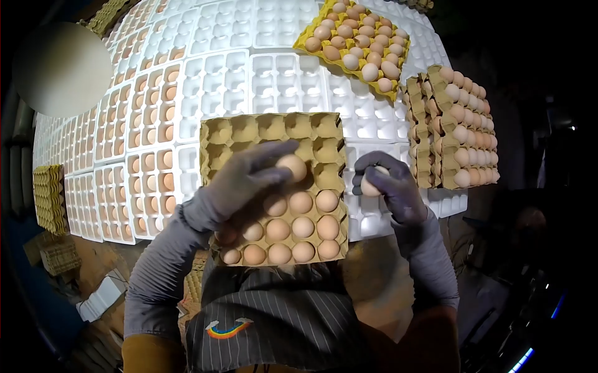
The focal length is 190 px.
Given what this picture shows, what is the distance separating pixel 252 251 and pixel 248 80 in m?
0.382

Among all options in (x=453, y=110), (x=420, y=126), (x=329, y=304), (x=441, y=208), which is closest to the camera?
(x=329, y=304)

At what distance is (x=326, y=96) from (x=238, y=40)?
0.295 meters

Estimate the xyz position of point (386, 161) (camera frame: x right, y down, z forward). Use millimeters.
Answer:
(139, -32, 252)

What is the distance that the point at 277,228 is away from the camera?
346 millimetres

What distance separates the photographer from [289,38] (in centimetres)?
41.6

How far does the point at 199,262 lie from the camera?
0.665 meters

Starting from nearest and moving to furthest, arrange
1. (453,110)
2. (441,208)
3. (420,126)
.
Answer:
(453,110) < (420,126) < (441,208)

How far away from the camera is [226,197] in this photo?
23.8 centimetres

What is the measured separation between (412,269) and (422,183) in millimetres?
222

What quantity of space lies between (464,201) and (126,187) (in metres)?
1.092

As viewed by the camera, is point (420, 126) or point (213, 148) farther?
point (420, 126)

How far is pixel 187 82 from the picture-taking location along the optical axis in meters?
0.403

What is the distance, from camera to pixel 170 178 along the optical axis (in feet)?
1.325

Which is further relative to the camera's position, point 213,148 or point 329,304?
point 213,148

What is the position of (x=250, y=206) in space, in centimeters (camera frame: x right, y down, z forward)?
(-7.1, 4.1, 33.6)

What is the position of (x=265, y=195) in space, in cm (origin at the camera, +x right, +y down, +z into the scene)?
(-4.5, 2.1, 33.9)

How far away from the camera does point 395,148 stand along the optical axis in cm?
45.1

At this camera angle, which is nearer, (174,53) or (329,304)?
(329,304)

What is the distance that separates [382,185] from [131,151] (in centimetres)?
58.4

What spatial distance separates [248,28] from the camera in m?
0.393

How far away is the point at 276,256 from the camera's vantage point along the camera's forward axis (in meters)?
0.341

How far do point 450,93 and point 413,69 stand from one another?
0.244 m
